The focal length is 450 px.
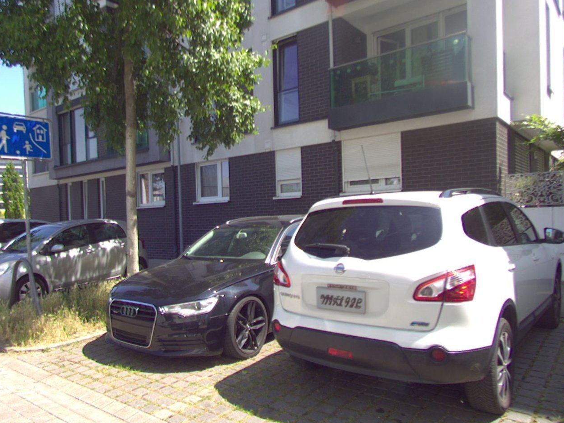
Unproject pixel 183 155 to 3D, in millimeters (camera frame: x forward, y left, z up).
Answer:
(14000, 3148, 1725)

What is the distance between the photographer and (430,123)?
985 centimetres

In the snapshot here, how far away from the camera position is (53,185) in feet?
61.4

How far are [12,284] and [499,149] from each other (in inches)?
362

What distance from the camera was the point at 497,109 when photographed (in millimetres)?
9197

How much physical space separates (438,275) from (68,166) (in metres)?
17.8

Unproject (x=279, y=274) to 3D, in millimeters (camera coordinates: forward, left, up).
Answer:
(3768, 31, -515)

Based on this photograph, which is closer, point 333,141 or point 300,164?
point 333,141

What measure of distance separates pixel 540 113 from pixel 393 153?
9.60 feet

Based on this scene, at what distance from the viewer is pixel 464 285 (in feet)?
10.0

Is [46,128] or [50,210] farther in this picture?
[50,210]

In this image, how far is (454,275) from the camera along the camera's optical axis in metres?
3.10

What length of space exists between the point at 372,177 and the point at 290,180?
2242mm

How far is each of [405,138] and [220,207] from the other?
18.3 feet

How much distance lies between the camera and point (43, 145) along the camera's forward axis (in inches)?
266

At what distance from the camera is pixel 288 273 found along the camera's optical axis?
3.73 m

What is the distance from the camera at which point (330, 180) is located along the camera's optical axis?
1121cm

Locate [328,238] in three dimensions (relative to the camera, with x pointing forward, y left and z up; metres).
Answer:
(3.57, -0.35, -0.21)

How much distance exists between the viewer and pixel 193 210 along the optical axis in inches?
546

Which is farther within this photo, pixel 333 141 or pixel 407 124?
pixel 333 141

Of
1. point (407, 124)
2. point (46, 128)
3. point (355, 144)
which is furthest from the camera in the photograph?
point (355, 144)

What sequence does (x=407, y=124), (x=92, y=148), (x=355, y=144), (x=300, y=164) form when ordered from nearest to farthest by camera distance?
(x=407, y=124), (x=355, y=144), (x=300, y=164), (x=92, y=148)

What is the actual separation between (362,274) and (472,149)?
23.5ft
